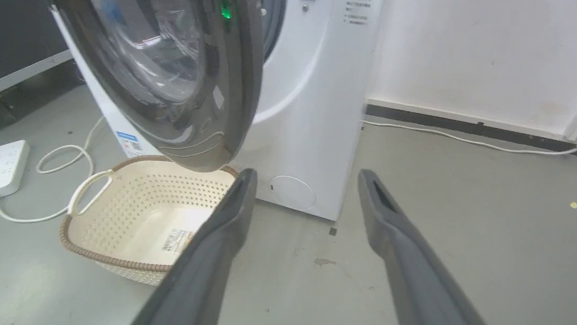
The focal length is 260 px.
Between the cream perforated basket seen at (140,222) and the spot at (417,34), the one that lies farther from the camera is the spot at (417,34).
The spot at (443,155) and the cream perforated basket seen at (140,222) sit about 882 mm from each other.
Between the spot at (443,104) and the spot at (506,188), the one closer to the camera is the spot at (506,188).
As far as I can tell, the spot at (472,236) is 581 mm from the camera.
Measured from the camera, the closer of the spot at (443,155) and the spot at (38,316) is the spot at (38,316).
